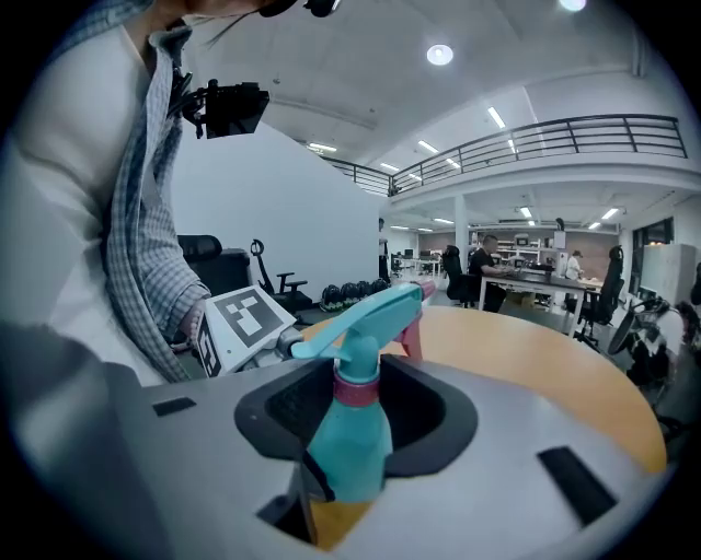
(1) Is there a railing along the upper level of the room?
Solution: Yes, a dark one.
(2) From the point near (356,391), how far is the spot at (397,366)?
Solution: about 3.2 cm
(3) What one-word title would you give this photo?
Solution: Workspace
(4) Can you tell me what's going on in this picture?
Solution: A teal spray bottle stands upright between the gripper's jaws at a round wooden table, with a person in a checked shirt alongside and a bright open office behind.
